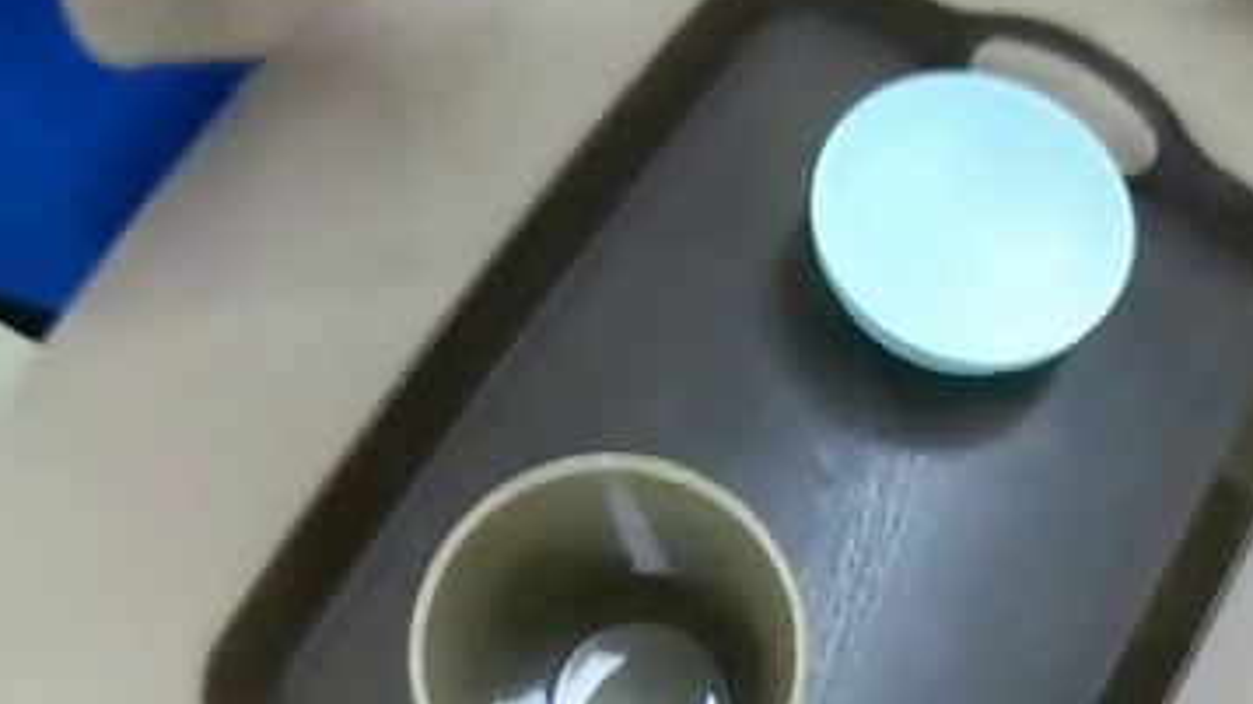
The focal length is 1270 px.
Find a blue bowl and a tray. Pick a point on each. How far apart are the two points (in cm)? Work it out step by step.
Blue bowl: pixel (971, 204), depth ≈ 43.1 cm
Tray: pixel (1009, 548), depth ≈ 45.6 cm
Difference across the image ≈ 12.1 cm
Depth difference = 45.6 - 43.1 = 2.5 cm
Distance = √(difference across the image² + depth difference²) = √(12.1² + 2.5²) = 12.4 cm
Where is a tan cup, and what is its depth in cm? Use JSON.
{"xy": [610, 642], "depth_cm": 42.6}
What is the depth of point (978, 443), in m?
0.465
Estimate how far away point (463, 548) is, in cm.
27.6
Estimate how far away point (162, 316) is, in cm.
44.7
